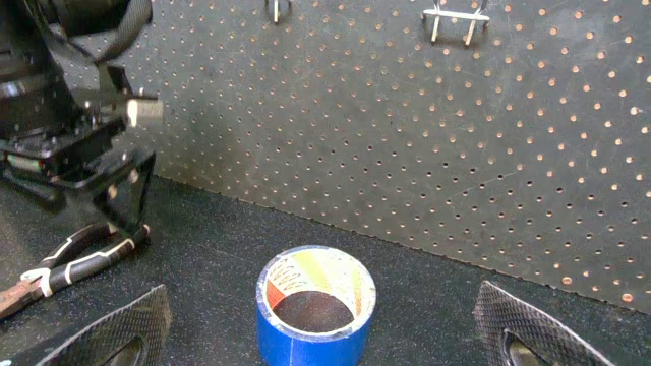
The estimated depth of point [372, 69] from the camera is 0.32 meters.
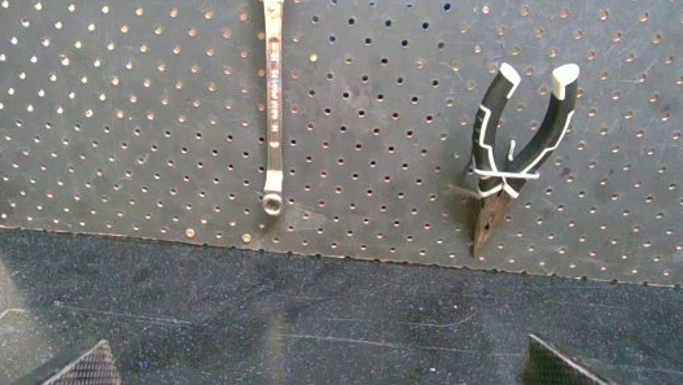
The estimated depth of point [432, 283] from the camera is 0.36 meters.
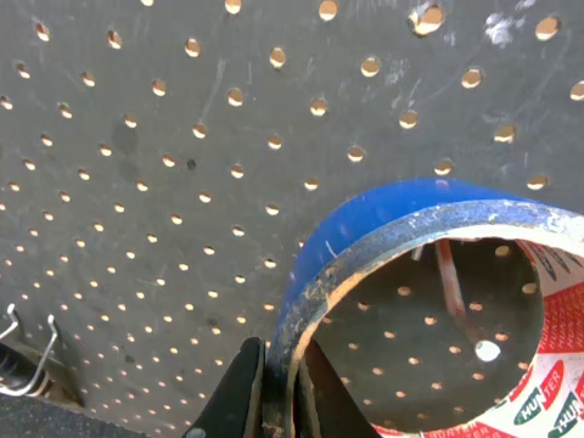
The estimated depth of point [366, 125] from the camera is 0.13 meters.
